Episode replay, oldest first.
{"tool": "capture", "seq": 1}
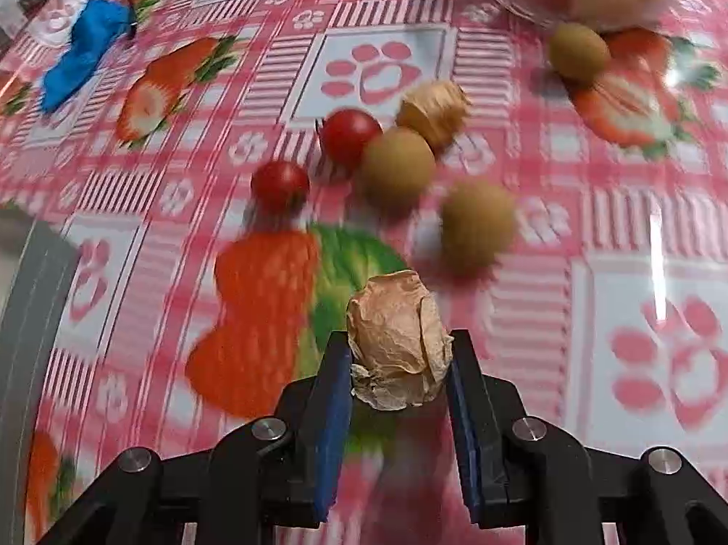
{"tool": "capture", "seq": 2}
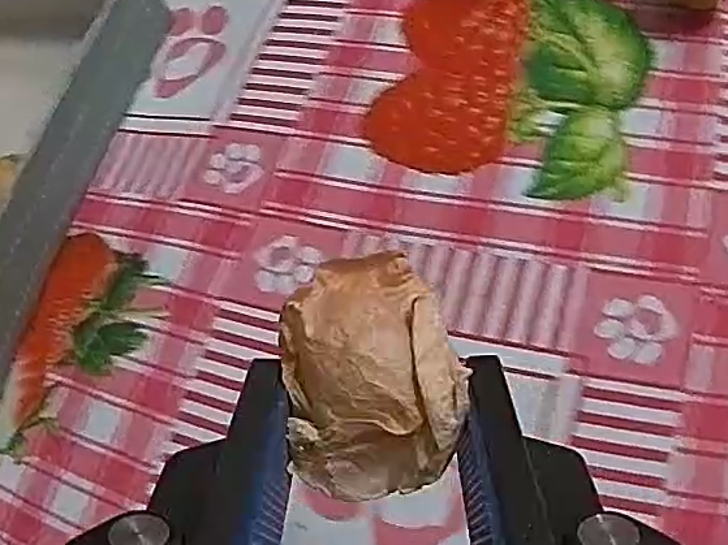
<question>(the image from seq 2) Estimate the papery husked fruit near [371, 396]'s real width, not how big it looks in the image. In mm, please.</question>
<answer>26</answer>
